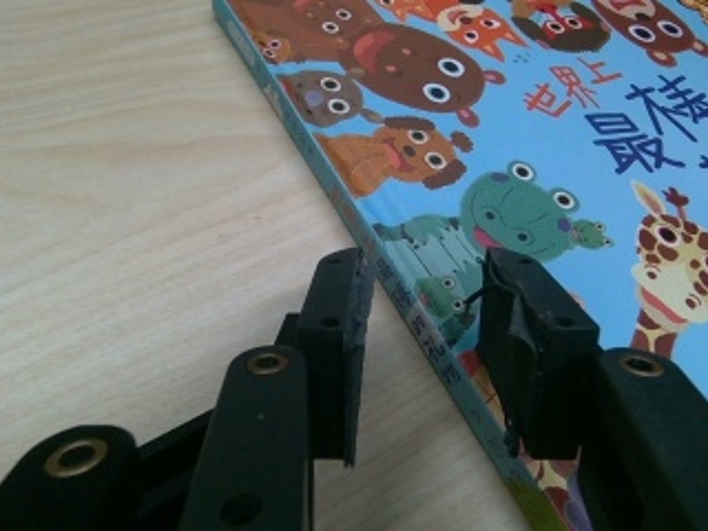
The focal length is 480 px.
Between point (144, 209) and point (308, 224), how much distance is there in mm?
42

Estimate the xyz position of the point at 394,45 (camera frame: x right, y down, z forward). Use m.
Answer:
(0.014, -0.077, 0.165)

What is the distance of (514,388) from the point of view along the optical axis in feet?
0.259

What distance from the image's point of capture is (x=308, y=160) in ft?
0.444

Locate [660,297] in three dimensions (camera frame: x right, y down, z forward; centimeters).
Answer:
(7.7, 0.8, 11.5)

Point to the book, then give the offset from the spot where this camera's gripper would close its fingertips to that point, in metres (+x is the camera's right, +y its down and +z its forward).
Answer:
(578, 155), offset (0.054, -0.041, 0.035)

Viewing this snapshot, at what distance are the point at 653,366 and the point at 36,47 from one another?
18.1 centimetres

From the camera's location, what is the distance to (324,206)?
12.9cm

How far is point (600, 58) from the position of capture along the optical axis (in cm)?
18.0

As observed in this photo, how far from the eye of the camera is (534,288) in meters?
0.079

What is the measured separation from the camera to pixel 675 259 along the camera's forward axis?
125 millimetres

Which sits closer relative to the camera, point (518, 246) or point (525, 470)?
point (525, 470)

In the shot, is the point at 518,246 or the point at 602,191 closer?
the point at 518,246

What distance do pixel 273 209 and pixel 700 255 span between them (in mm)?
119

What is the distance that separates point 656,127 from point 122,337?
179mm

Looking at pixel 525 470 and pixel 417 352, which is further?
pixel 417 352

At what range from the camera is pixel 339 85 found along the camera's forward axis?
0.148 m

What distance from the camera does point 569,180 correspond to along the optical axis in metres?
0.138
